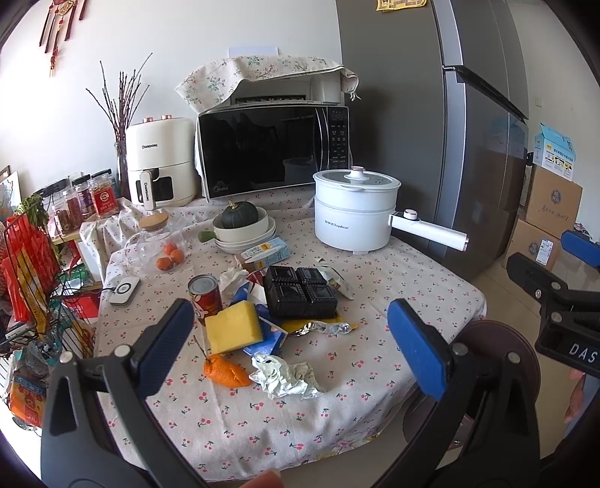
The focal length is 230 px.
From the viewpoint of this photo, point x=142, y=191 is 56 cm away.
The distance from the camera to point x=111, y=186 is 60 cm.
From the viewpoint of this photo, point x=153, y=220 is 50 cm away.
